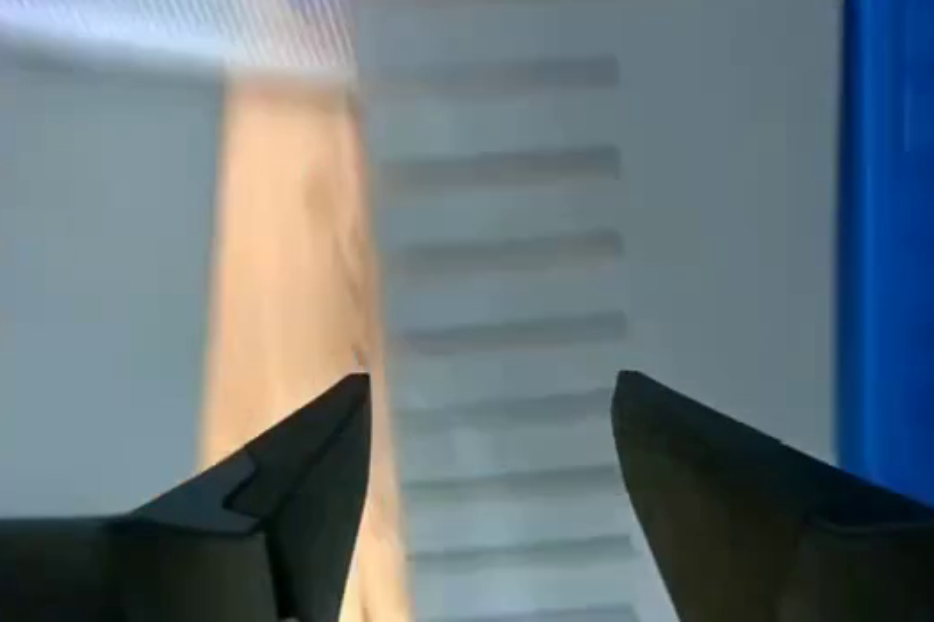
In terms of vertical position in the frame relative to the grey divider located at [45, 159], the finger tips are further down.
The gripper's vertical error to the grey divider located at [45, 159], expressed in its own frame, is 3 centimetres up.
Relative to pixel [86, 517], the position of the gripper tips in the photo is higher.
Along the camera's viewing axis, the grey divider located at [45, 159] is 23 centimetres out.
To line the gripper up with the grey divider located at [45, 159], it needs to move 17 centimetres to the left.
